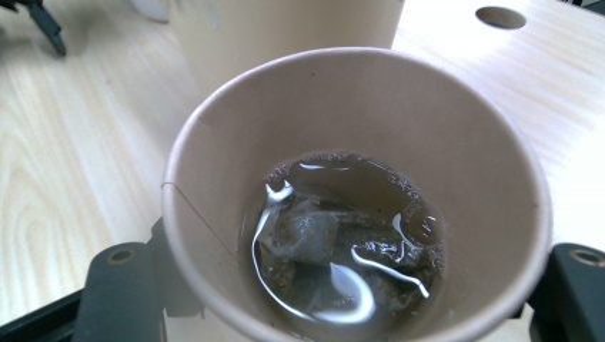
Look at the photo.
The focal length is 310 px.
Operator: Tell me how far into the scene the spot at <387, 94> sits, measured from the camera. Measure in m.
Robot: I'd estimate 0.121 meters.
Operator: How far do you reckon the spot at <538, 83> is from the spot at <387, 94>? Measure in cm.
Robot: Estimated: 21.9 centimeters.
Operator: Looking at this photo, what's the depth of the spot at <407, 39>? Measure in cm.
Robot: Maybe 29.9 centimeters.
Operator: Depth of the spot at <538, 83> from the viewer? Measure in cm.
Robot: 25.8 centimeters from the camera.
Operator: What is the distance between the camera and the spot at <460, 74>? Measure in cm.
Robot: The camera is 26.5 centimeters from the spot at <460, 74>.
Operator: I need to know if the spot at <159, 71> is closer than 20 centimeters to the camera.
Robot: no
